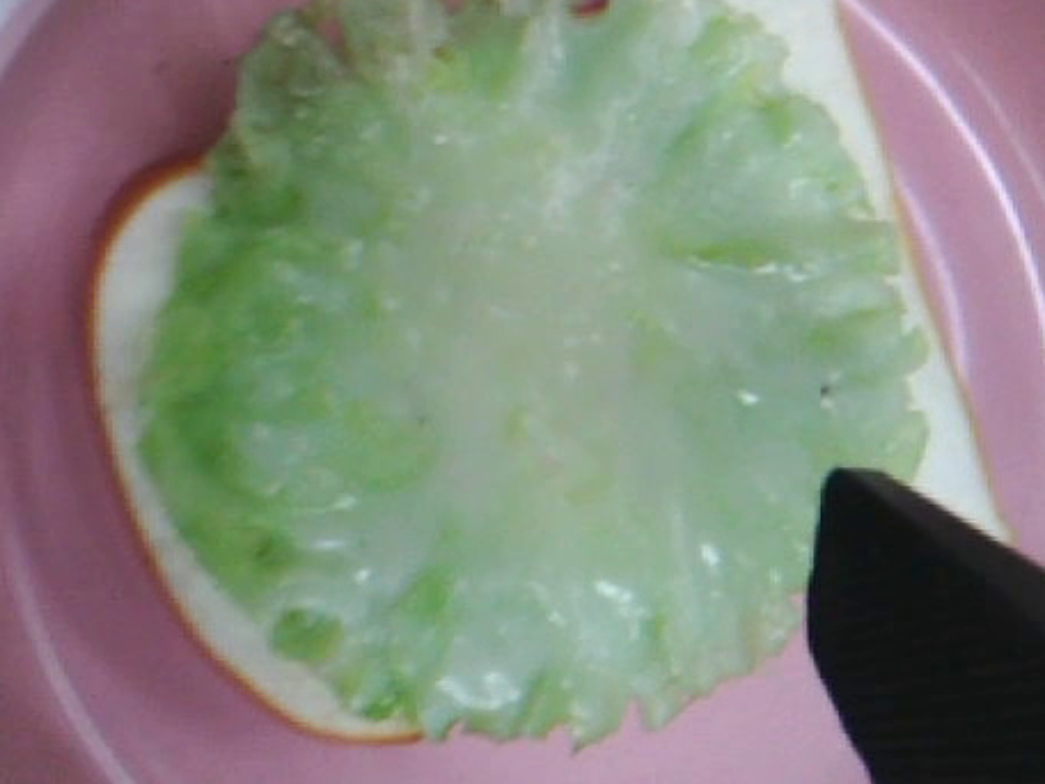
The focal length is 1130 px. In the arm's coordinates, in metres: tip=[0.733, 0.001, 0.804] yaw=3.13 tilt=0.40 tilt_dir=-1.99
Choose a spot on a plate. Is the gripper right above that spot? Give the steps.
Plate: pixel (115, 746)
Where the gripper would land: (339, 479)
Error right in the picture ≈ -0.032 m
Error up in the picture ≈ -0.042 m
Picture right, in the arm's axes = (cos(yaw), sin(yaw)) = (cos(3.13), sin(3.13)) = (-1.000, 0.012)
Picture up, in the arm's axes = (-sin(yaw), cos(yaw)) = (-0.012, -1.000)
Move = error right · picture right + error up · picture up = -0.032 · (-1.000, 0.012) + (-0.042) · (-0.012, -1.000) = (0.033, 0.042) m
Goal = tip + move = (0.733, 0.001) + (0.033, 0.042) = (0.766, 0.043) m
Length of the move = √(0.033² + 0.042²) = 0.053 m
Lined up (within 0.02 m)? 0.053 ≥ 0.02, so no
